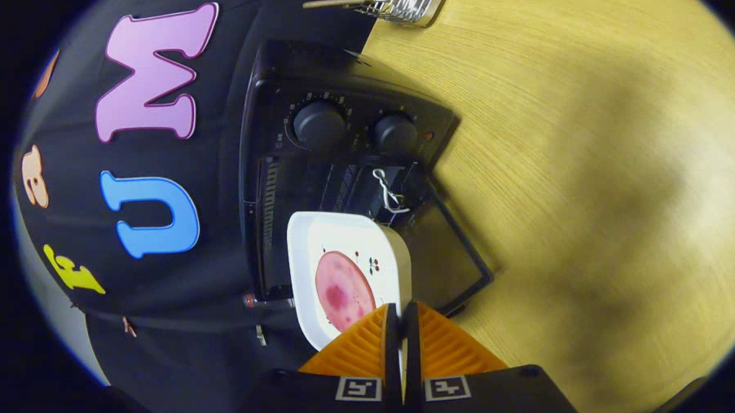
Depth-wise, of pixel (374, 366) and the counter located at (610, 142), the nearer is pixel (374, 366).
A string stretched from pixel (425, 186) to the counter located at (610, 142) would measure 17.0 centimeters.
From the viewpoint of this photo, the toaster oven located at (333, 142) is 19.1 centimeters away.
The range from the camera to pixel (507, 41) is 17.2 centimeters.
